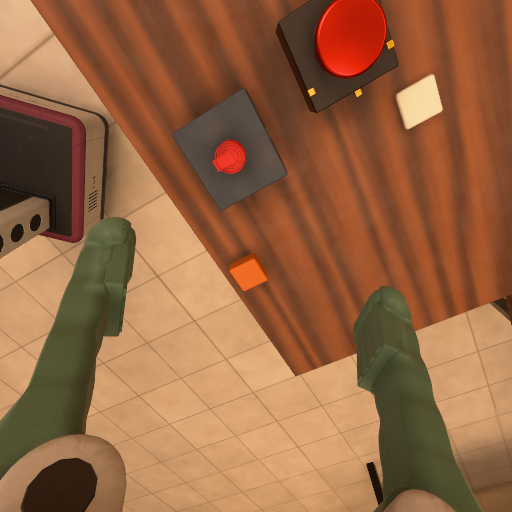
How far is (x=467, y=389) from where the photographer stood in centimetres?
176.1

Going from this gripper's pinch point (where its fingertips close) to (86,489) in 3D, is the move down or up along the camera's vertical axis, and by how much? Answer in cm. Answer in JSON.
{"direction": "down", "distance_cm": 2.4}

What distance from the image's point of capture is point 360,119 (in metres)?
0.415

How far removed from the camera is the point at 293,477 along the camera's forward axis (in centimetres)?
218.4

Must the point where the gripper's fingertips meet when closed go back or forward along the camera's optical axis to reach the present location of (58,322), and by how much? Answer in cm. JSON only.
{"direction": "back", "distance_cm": 6.0}

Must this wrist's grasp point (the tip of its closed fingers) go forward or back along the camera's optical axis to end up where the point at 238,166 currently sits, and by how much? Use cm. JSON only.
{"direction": "forward", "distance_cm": 22.7}

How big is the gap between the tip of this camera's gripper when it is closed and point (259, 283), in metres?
0.372

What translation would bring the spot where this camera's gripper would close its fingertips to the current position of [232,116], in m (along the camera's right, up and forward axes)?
(-0.026, 0.171, 0.217)

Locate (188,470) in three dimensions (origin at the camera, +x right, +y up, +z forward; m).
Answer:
(-0.473, -1.503, 2.147)

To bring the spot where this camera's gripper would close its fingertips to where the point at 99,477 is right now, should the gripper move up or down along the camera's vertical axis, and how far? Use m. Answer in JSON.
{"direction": "down", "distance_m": 0.024}

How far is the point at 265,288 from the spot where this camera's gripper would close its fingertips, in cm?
40.9

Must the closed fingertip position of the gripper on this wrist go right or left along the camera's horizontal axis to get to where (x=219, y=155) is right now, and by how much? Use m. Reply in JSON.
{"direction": "left", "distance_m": 0.041}

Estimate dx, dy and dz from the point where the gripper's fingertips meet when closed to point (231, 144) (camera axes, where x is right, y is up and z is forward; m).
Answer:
(-0.027, 0.138, 0.215)

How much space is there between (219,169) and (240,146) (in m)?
0.036

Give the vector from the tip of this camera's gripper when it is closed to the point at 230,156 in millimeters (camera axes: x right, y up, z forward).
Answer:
(-28, 126, 219)

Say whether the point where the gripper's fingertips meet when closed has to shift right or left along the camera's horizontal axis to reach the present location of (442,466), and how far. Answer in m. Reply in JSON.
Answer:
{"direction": "right", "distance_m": 0.044}

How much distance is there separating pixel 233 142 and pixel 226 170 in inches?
1.32

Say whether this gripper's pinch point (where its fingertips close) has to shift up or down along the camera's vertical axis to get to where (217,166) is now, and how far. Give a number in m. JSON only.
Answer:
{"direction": "up", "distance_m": 0.116}

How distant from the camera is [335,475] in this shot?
2.171 meters

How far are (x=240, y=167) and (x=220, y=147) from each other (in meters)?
0.032
